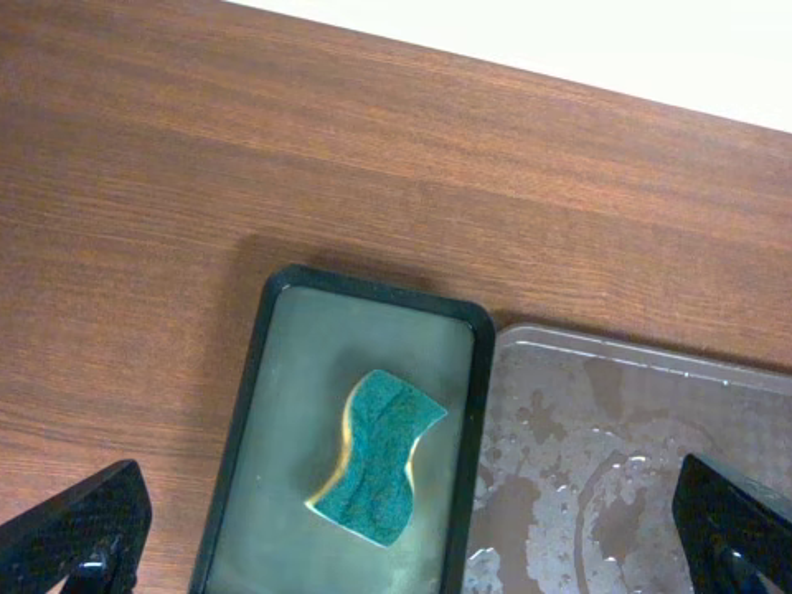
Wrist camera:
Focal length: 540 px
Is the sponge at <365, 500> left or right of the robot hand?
Left.
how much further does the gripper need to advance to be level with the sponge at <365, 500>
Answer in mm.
214mm.
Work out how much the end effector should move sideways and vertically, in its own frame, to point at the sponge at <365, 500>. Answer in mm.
Left by 36mm / down by 232mm.
